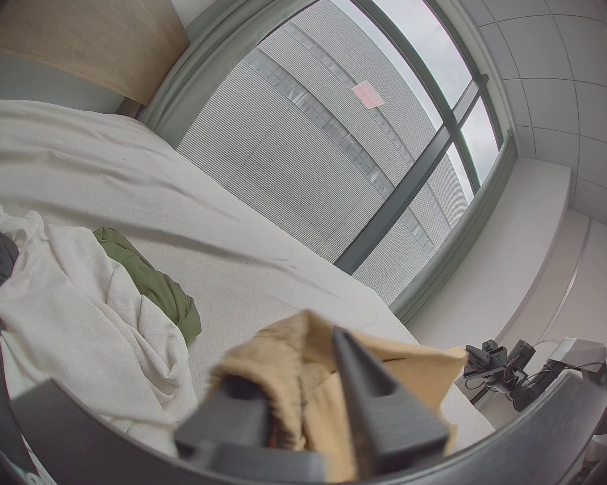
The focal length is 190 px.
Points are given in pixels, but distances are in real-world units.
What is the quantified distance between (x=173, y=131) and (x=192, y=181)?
0.415 meters

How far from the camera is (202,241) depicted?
346 mm

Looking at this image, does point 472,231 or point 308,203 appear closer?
point 308,203

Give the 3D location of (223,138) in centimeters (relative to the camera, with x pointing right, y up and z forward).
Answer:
(-44.0, 56.6, 89.3)

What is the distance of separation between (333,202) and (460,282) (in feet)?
5.180

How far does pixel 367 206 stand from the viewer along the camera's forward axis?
4.417 ft

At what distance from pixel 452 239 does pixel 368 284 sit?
94.9cm

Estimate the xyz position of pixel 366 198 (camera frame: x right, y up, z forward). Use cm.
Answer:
(46.1, 32.4, 131.5)

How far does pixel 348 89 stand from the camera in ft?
3.152

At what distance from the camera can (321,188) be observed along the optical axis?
1183 millimetres

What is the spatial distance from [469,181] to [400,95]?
1213mm

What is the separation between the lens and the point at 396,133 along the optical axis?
1170 mm

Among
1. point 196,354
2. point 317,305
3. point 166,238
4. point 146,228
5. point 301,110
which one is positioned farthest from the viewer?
point 301,110

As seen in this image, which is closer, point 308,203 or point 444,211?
point 308,203

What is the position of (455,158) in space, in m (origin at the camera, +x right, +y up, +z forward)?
(1.429, 0.770, 1.347)

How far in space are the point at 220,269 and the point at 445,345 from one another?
204.3 cm

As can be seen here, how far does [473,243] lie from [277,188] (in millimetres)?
2064

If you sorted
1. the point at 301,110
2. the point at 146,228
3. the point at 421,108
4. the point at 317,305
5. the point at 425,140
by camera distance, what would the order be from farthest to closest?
1. the point at 425,140
2. the point at 421,108
3. the point at 301,110
4. the point at 317,305
5. the point at 146,228

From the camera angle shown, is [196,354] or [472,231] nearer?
[196,354]

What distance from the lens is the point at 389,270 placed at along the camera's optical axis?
151.5cm

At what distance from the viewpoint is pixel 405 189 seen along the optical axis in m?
1.290

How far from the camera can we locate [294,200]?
1.159 meters

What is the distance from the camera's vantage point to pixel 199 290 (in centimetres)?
24.9
